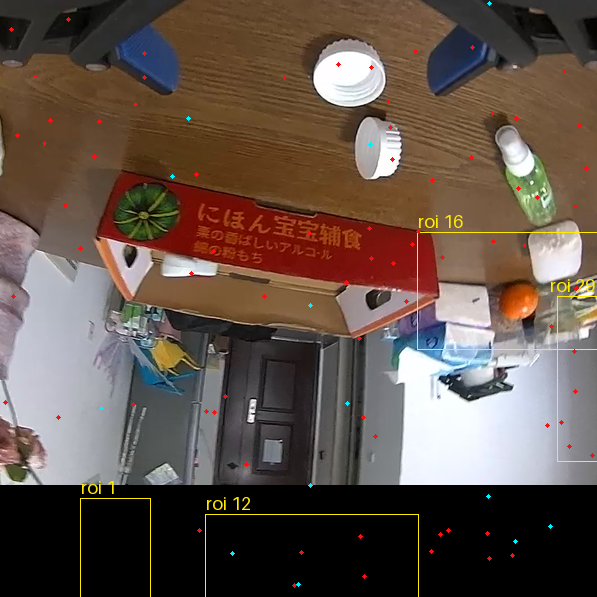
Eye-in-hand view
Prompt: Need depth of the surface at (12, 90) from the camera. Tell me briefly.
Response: I'd say 23.7 centimetres.

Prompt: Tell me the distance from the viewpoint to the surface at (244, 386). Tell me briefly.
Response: I'd say 452.6 centimetres.

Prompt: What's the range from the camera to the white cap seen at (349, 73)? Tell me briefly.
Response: The depth is 20.2 centimetres.

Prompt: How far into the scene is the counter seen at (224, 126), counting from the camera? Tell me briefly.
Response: The depth is 27.2 centimetres.

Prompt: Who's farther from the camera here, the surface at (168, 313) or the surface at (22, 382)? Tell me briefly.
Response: That's the surface at (168, 313).

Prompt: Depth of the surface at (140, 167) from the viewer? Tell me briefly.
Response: The depth is 32.9 centimetres.

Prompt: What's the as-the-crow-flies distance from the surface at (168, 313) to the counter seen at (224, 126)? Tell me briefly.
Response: Roughly 141.5 centimetres.

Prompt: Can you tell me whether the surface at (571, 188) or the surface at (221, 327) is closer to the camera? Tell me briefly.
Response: The surface at (571, 188), I think.

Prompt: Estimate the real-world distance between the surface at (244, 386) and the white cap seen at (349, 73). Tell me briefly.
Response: Just about 476.8 centimetres.

